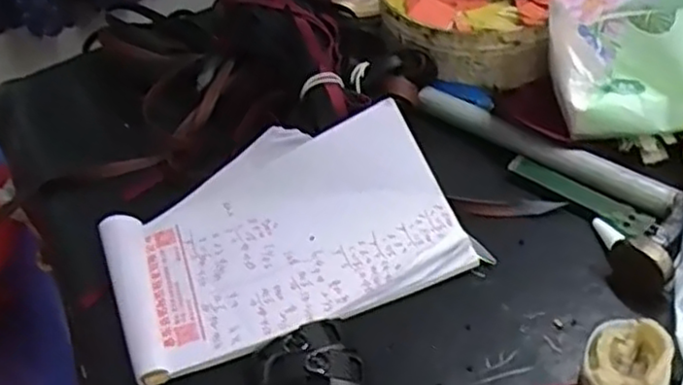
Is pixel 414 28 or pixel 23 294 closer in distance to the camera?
pixel 414 28

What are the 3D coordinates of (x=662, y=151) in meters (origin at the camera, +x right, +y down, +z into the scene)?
(0.221, -0.028, 0.473)

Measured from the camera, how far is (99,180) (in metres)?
0.550

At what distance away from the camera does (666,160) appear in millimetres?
473

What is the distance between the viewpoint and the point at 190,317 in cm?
43.2

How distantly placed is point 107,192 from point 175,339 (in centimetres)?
17.5

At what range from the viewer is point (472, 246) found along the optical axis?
0.432m

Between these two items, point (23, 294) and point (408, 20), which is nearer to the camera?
point (408, 20)

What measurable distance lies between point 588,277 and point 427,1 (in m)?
0.272

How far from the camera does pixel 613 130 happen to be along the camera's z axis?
1.506ft

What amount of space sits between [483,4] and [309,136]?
20.1 centimetres

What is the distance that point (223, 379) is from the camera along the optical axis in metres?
0.401

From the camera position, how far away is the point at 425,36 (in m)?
0.540

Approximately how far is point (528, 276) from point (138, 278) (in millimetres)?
245

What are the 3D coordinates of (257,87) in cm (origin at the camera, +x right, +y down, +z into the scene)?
(-6.6, -8.3, 55.5)

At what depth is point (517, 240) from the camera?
445 millimetres

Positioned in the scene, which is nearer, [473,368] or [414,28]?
[473,368]

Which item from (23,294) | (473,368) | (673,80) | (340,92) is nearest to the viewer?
(473,368)

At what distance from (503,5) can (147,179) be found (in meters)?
0.317

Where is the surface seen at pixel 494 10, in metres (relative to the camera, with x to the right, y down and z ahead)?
(0.122, -0.146, 0.555)

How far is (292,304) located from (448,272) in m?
0.098

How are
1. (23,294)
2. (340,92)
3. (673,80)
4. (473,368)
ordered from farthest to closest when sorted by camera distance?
(23,294)
(340,92)
(673,80)
(473,368)

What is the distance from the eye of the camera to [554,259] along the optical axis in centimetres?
42.9
